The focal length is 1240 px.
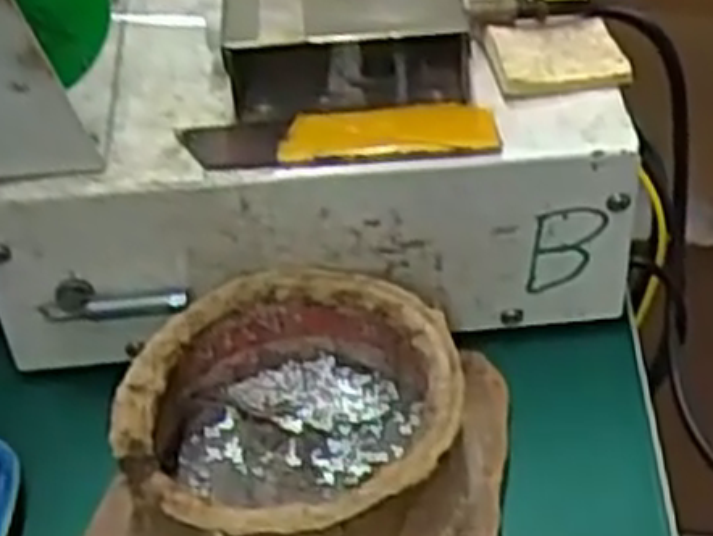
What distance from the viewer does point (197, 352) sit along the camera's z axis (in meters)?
0.343

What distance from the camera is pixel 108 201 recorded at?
1.071ft

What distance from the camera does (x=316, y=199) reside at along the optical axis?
330mm

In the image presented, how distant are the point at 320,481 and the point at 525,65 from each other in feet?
0.416

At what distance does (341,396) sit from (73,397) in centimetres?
8.1

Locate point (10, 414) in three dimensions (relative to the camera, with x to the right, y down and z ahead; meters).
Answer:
(-0.099, 0.042, 0.367)

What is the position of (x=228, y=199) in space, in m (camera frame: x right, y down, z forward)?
(-0.034, -0.018, 0.329)

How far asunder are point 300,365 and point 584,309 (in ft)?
0.279

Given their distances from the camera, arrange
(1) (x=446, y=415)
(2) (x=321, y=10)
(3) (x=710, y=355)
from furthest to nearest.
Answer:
(3) (x=710, y=355) → (2) (x=321, y=10) → (1) (x=446, y=415)

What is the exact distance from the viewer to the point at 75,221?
13.03 inches

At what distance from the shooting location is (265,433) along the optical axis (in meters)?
0.345

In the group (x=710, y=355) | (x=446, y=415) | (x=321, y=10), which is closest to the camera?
(x=446, y=415)

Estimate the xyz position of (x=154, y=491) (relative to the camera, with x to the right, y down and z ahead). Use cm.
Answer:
(-4.7, 5.2, 29.5)

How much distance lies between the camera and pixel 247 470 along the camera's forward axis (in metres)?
0.336

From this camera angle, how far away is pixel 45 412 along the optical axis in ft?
1.204

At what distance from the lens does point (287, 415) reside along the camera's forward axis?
0.349m

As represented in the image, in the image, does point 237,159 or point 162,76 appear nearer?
point 237,159

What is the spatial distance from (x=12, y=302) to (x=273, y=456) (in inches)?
3.29

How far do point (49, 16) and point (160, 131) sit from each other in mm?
41

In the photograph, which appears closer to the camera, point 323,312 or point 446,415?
point 446,415

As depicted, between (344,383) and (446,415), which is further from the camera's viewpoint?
(344,383)

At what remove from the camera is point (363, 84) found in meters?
0.352

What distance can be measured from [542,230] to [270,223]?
0.075 m
